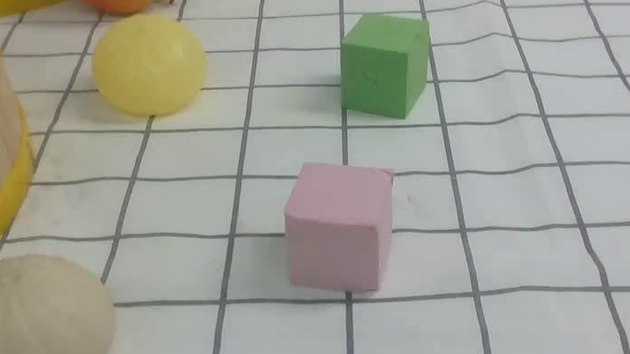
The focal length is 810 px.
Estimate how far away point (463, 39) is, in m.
0.446
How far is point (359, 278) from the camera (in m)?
0.301
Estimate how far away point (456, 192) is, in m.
0.348
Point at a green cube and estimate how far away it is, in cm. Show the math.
Location: (386, 39)
Edge pixels: (377, 114), (389, 16)
Span in pixels = √((389 − 377)² + (114 − 16)²) = 99 px
Actual span ≈ 4.6 cm
Distance from the camera = focal length × actual span / span in pixels = 810 × 4.6 / 99 = 37.6 cm
